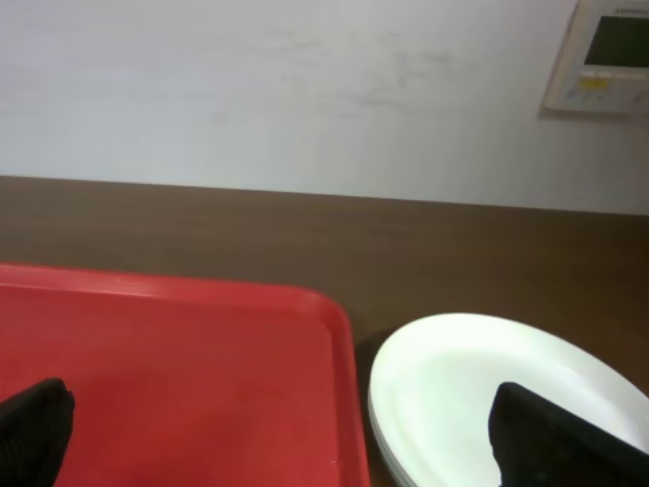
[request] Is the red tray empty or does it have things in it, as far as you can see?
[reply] Empty, in the part that shows
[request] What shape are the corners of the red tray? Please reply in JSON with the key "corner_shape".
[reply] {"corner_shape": "rounded"}
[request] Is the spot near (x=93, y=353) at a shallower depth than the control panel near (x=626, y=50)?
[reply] yes
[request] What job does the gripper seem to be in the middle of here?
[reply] Possibly moving plates to or from a tray
